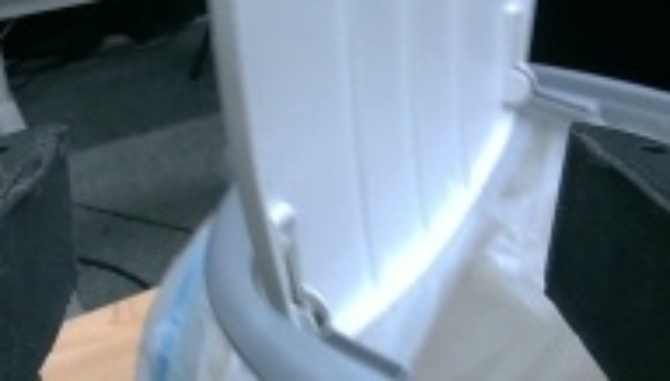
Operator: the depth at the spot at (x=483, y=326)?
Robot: 310 mm
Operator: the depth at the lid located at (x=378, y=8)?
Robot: 195 mm
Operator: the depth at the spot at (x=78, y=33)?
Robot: 2230 mm
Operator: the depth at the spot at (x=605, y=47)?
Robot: 1501 mm
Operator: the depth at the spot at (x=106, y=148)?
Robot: 1903 mm
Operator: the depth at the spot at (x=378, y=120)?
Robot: 208 mm
